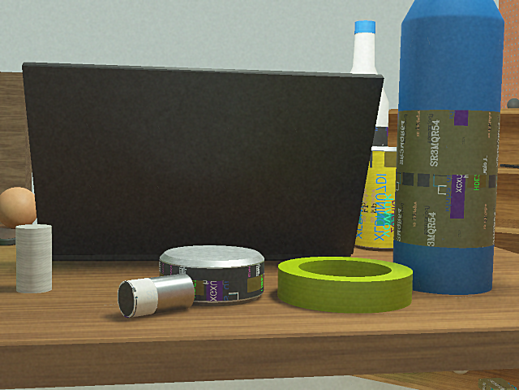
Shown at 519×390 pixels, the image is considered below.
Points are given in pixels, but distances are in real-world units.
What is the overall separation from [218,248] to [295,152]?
141 mm

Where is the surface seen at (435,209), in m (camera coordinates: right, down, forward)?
(0.149, 0.012, 0.584)

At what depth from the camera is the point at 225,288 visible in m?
0.524

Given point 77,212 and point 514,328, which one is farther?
point 77,212

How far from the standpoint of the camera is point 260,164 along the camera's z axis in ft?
2.216

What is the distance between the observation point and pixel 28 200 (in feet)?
3.035

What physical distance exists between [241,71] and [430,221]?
0.701 ft

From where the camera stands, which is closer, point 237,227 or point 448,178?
point 448,178

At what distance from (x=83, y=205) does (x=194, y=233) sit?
0.114 metres

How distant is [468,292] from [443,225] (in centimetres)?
6.2

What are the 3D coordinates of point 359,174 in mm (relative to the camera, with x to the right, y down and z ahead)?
(100, -21, 694)

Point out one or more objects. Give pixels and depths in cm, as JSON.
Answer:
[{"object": "cylinder", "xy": [33, 258], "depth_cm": 55.7}, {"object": "ball", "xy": [17, 207], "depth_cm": 91.4}]

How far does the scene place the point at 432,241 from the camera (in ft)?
1.924

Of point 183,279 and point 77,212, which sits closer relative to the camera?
point 183,279

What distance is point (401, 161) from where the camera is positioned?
0.609 metres

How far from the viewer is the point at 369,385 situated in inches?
83.11

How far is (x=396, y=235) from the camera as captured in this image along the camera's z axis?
0.618 meters

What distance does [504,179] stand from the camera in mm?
2143
